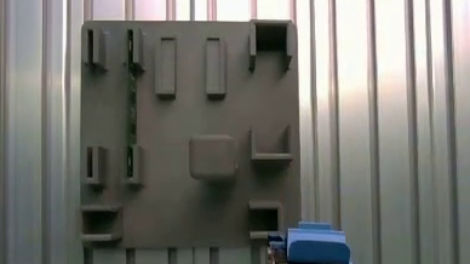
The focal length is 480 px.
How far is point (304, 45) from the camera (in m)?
0.475
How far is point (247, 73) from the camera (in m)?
0.460
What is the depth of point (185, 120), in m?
0.454
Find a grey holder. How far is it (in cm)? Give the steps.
Position in the image: (189, 103)
Edge pixels: (189, 22), (191, 246)
Size in pixels = √((191 − 189)² + (246 − 22)²) = 224 px
True size ≈ 21.4 cm
Depth = focal length × true size ÷ size in pixels = 480 × 21.4 ÷ 224 = 45.9 cm
